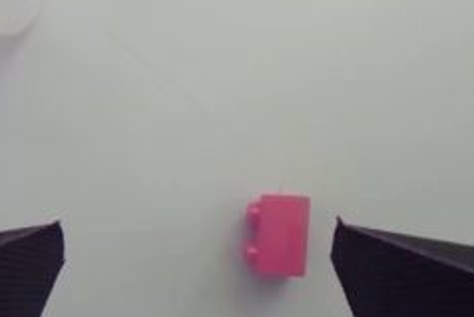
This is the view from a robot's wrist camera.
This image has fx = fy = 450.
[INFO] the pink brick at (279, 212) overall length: 3.1 cm
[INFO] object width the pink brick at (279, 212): 2.0 cm
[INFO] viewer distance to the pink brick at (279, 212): 16.9 cm
